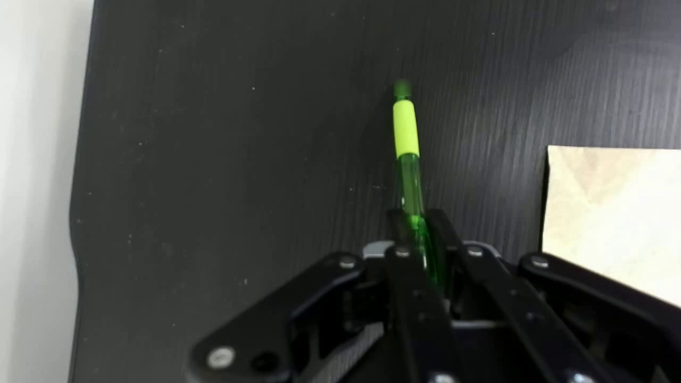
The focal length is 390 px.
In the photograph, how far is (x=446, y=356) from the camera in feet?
0.246

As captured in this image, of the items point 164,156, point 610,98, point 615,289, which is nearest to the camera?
point 615,289

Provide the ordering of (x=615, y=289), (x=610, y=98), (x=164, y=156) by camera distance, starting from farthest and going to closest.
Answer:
(x=164, y=156) > (x=610, y=98) > (x=615, y=289)

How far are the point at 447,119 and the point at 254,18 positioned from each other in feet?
0.403

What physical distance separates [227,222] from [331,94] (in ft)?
0.307

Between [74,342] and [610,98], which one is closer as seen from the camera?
[610,98]

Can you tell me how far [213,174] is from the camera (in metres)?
0.226

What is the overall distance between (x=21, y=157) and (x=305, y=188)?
17.7cm

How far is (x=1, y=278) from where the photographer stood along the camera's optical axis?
23.6 centimetres

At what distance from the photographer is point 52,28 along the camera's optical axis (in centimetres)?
23.7

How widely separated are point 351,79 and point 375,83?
13 millimetres

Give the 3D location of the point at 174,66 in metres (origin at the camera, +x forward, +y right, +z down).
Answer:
(0.228, -0.098, -0.074)

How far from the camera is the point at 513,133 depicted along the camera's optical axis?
0.677 ft

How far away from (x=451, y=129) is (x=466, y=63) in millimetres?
36

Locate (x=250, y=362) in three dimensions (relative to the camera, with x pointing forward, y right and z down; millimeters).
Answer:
(83, -20, 36)

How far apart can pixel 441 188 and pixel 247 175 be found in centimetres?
10.9

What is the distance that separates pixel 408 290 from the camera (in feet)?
0.328

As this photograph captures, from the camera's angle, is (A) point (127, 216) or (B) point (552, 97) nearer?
(B) point (552, 97)

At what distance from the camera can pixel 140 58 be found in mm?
230

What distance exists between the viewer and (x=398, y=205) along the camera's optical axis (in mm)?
213

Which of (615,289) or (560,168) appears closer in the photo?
(615,289)

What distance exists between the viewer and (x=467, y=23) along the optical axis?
20.9 centimetres

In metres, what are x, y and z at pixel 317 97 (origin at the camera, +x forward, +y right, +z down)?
(0.218, -0.015, -0.054)
